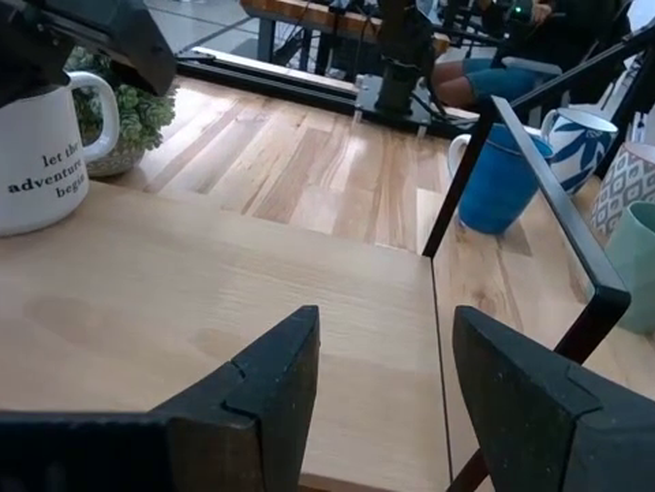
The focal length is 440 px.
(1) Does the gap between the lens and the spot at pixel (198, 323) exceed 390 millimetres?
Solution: No
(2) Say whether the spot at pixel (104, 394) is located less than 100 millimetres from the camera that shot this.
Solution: No
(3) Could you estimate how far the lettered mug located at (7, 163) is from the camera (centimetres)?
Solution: 27 centimetres
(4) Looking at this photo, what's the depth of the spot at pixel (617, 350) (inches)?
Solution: 15 inches
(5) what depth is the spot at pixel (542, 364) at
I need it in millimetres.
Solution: 72 millimetres
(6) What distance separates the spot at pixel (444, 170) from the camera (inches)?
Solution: 25 inches
